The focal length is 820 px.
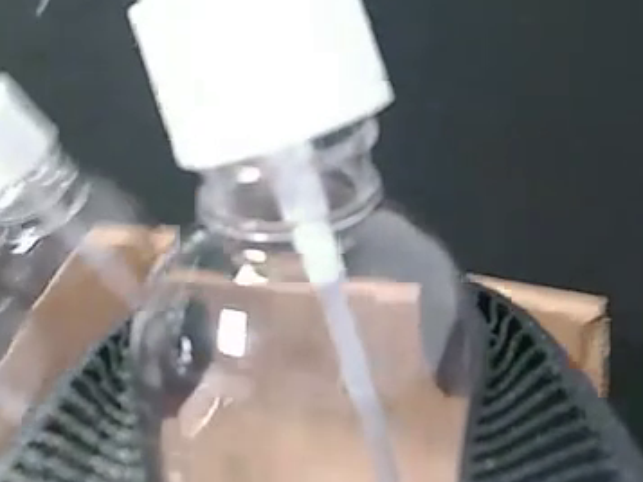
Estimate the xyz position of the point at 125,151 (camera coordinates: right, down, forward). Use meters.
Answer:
(-0.081, -0.037, 0.341)

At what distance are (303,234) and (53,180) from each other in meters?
0.109

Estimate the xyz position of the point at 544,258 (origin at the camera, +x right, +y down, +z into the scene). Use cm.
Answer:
(7.5, 0.6, 27.5)

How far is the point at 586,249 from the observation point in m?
0.274

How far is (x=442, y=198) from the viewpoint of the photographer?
298mm

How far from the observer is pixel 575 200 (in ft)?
0.944

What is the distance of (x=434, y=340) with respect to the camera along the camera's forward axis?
108 millimetres

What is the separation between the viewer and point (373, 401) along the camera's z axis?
0.105m

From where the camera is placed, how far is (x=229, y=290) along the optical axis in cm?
10.5

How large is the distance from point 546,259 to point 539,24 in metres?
0.127

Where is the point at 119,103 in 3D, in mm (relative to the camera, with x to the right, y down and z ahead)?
(-88, -61, 360)

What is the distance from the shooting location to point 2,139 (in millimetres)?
178

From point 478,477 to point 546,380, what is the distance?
18mm

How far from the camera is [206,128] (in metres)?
0.093

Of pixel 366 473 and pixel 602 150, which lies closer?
pixel 366 473

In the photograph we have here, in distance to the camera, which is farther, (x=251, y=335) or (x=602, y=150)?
(x=602, y=150)

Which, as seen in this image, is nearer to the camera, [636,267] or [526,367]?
[526,367]

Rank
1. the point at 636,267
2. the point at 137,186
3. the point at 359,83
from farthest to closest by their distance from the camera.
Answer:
the point at 137,186, the point at 636,267, the point at 359,83

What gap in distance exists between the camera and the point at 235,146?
0.093 m

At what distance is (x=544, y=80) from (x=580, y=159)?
0.150 feet

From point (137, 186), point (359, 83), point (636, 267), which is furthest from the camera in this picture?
point (137, 186)

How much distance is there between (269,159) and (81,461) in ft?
0.135

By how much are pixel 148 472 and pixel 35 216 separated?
0.346 ft
